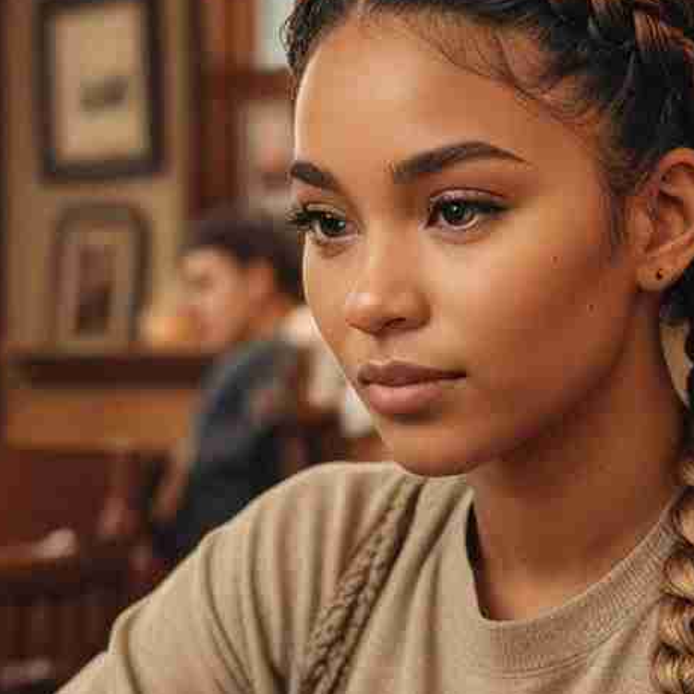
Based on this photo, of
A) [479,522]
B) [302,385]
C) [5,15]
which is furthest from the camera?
[5,15]

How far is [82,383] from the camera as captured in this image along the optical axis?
6.76 m

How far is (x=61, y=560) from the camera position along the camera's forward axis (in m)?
3.25

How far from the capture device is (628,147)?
1.18 m

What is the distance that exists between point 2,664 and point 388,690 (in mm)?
1995

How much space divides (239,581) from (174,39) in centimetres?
540

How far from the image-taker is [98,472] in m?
4.73

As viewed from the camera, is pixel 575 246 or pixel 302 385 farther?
pixel 302 385

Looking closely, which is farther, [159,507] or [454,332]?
[159,507]

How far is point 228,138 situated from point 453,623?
5388 millimetres

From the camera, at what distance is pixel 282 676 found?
54.6 inches

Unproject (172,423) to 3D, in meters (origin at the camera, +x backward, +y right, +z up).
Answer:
(-6.44, -0.51, -0.22)

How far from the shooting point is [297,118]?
45.5 inches

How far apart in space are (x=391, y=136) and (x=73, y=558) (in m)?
2.24

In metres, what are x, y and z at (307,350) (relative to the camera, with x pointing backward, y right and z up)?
(-4.68, -0.09, -0.01)

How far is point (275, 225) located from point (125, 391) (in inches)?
61.5

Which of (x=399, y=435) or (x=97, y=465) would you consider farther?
(x=97, y=465)

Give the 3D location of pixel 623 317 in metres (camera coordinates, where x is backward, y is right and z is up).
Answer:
(-1.19, 0.15, 0.02)

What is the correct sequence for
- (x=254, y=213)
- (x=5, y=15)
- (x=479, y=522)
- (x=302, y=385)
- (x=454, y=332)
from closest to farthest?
(x=454, y=332) < (x=479, y=522) < (x=302, y=385) < (x=254, y=213) < (x=5, y=15)

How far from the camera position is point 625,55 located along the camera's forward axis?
1.17m

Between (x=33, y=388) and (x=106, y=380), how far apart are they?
38 centimetres

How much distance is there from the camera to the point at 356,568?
1360 millimetres

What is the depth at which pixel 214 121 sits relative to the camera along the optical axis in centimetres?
660
